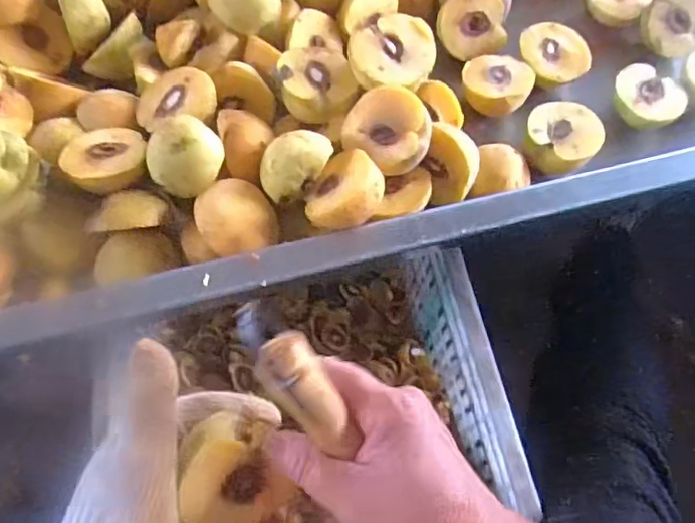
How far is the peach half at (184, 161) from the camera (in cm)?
39.2
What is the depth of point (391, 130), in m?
0.402
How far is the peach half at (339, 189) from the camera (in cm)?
39.1
